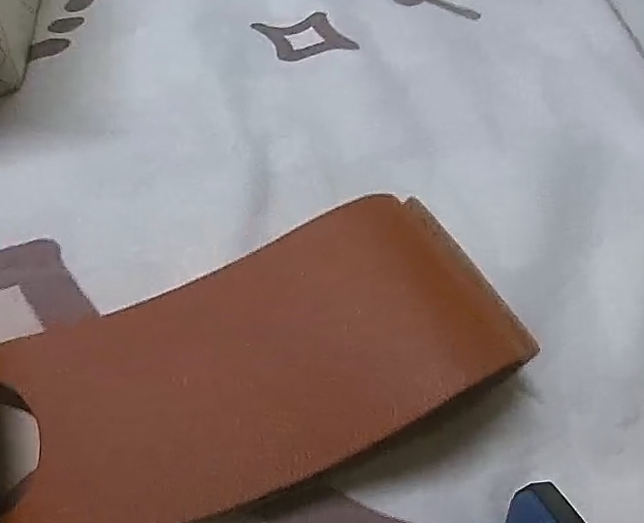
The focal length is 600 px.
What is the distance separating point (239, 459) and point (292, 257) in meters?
0.039

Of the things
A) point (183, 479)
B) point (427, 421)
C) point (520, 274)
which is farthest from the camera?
point (520, 274)

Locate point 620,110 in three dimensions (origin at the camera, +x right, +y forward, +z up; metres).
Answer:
(0.103, 0.183, 0.053)

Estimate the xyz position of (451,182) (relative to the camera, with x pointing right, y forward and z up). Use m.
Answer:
(0.034, 0.153, 0.021)

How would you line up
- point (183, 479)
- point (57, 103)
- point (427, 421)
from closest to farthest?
point (183, 479) < point (427, 421) < point (57, 103)

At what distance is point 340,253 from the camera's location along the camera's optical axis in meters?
0.113

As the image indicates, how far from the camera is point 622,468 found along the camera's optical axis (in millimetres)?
112

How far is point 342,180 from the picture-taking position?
5.89 inches

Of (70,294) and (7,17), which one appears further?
(7,17)

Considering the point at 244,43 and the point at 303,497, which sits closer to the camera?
the point at 303,497

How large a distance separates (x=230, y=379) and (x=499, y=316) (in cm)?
5.1

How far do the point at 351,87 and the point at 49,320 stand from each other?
0.107m

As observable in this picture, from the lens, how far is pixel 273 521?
0.332 feet

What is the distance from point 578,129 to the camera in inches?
6.83

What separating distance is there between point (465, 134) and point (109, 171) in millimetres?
98

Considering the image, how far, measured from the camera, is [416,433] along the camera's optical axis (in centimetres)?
11.4

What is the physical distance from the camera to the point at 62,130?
0.509ft

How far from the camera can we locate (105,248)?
13.2cm

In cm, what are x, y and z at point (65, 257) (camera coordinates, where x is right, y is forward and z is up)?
(-5.9, 12.9, 0.2)

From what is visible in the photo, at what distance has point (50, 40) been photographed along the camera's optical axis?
185mm

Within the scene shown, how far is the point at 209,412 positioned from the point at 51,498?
0.111 ft

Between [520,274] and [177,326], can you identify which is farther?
[520,274]

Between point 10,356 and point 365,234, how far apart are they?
7.6 centimetres
